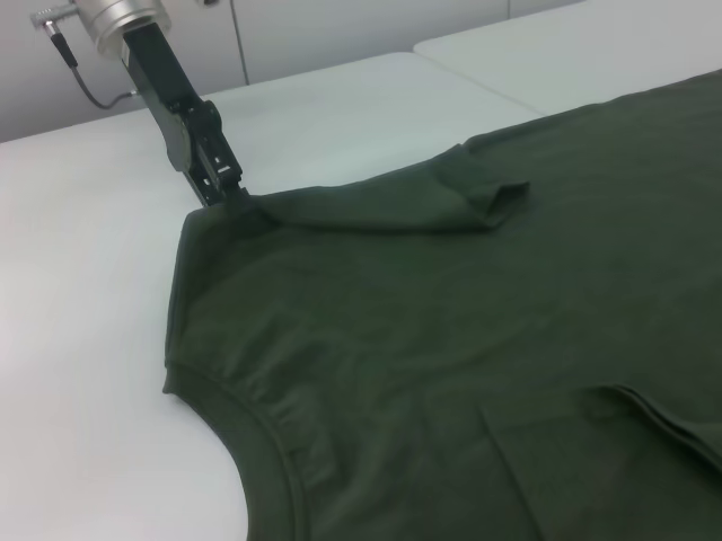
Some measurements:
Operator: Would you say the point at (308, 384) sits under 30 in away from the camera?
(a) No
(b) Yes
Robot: b
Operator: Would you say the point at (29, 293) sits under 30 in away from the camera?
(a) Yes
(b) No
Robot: a
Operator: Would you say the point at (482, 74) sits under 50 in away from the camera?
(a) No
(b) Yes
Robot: b
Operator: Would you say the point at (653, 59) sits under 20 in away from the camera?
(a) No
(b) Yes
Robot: a
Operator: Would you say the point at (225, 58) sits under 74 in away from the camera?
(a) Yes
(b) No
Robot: a
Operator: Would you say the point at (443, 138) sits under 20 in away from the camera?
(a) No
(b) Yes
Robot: a
